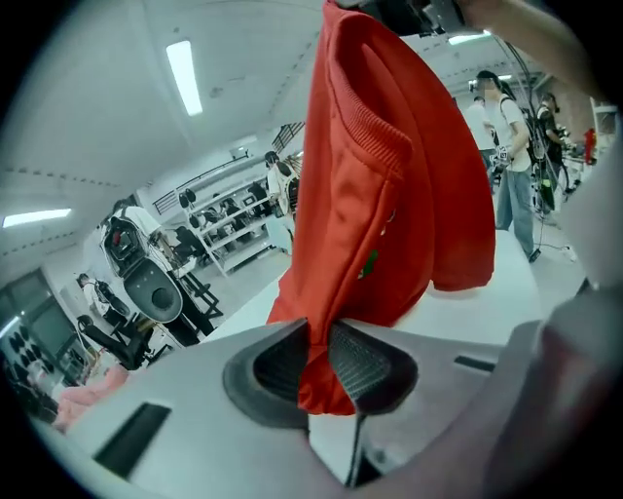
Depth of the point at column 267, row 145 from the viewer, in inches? Approximately 124 inches
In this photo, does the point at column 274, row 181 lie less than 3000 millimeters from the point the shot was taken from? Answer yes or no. Yes
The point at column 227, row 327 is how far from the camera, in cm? Approximately 32 centimeters
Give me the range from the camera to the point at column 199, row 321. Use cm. Approximately 106 centimeters
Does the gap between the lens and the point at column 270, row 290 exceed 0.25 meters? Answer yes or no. Yes
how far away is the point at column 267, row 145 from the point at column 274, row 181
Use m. Approximately 2.30 meters
